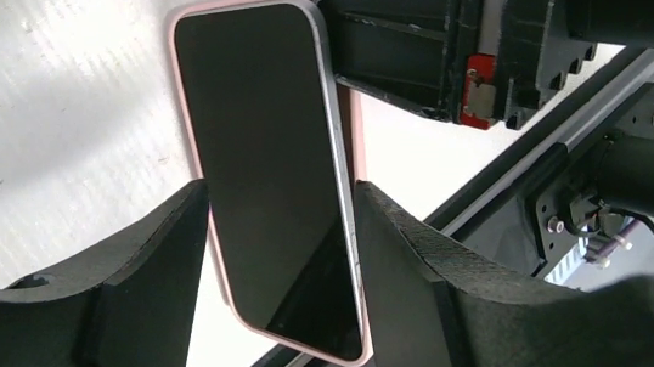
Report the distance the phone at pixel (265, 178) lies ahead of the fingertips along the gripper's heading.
2.9 centimeters
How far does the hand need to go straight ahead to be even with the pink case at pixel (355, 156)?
2.6 centimeters
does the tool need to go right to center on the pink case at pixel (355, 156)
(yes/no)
yes
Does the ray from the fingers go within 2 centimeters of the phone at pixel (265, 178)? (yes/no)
no
